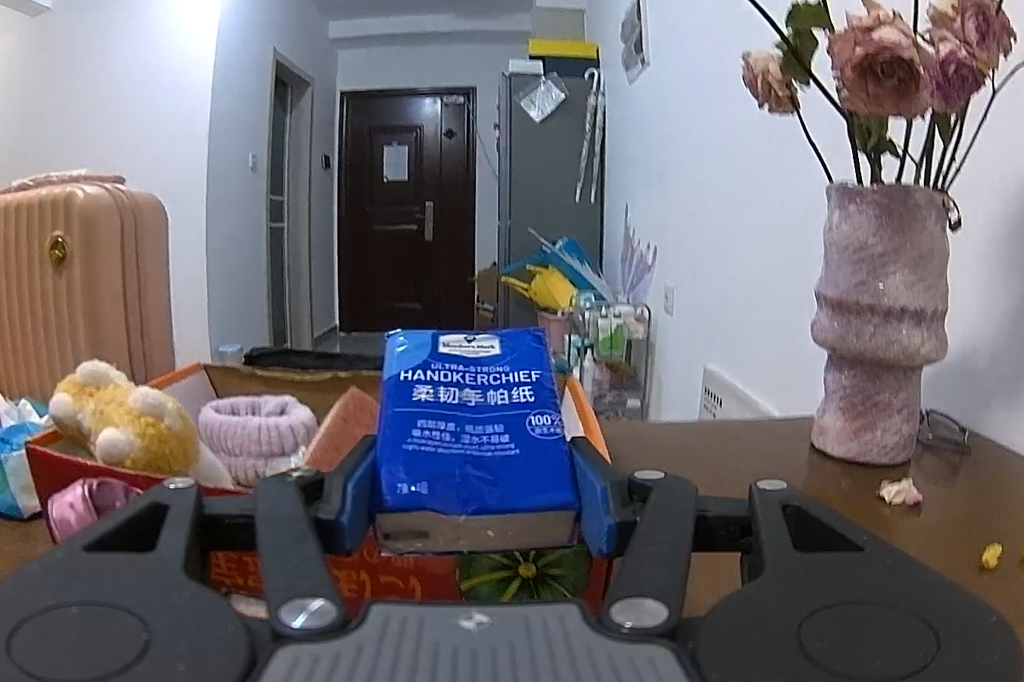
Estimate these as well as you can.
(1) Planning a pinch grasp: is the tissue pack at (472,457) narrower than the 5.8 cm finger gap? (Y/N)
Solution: Y
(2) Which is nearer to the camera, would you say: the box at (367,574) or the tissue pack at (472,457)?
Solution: the tissue pack
